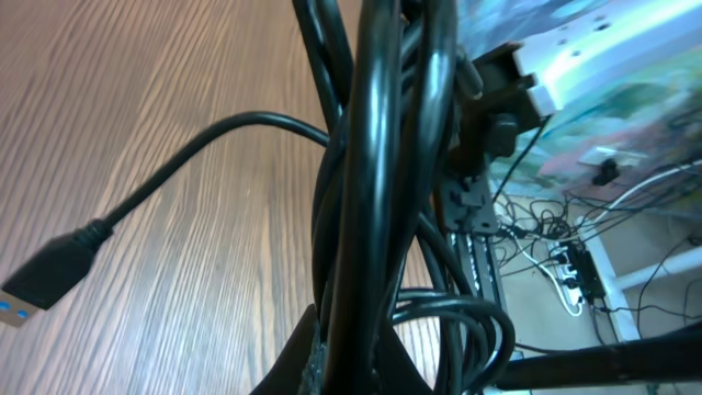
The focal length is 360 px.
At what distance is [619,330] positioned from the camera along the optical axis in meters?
1.313

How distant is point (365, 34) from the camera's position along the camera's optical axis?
65 millimetres

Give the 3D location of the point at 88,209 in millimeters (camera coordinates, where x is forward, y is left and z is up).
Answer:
(349, 261, -11)

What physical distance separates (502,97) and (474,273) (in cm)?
18.9

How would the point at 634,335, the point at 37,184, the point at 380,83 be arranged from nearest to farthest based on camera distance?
the point at 380,83, the point at 37,184, the point at 634,335

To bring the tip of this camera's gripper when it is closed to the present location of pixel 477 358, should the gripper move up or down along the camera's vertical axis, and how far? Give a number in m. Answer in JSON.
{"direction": "down", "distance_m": 0.036}

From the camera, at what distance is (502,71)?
34.1 cm

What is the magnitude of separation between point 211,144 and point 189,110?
0.196 feet

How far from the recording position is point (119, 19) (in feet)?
1.576

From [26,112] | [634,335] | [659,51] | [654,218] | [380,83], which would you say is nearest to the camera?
[380,83]

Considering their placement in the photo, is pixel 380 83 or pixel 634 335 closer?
pixel 380 83

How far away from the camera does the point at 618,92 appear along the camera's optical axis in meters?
1.073

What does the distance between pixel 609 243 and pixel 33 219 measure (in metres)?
1.846

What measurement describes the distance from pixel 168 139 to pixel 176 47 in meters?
0.156

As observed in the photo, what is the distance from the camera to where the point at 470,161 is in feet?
1.292

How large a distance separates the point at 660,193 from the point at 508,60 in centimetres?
99.9

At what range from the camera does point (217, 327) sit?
32.4 centimetres

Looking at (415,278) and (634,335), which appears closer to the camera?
(415,278)

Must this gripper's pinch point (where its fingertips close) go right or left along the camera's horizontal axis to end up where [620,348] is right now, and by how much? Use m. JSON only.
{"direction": "right", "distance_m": 0.170}

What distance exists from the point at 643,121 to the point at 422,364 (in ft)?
4.218

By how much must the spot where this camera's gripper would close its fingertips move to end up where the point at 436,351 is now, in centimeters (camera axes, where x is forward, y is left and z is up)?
(26.3, -8.6, -12.2)

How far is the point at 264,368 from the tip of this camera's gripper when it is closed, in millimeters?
263

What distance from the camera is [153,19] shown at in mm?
495

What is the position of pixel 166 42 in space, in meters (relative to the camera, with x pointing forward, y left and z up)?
(0.480, 0.252, 0.211)

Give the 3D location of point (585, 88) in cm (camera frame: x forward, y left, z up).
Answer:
(31.3, -20.7, 9.7)

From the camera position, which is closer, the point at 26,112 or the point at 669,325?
the point at 26,112

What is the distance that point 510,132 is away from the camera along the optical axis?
33.5cm
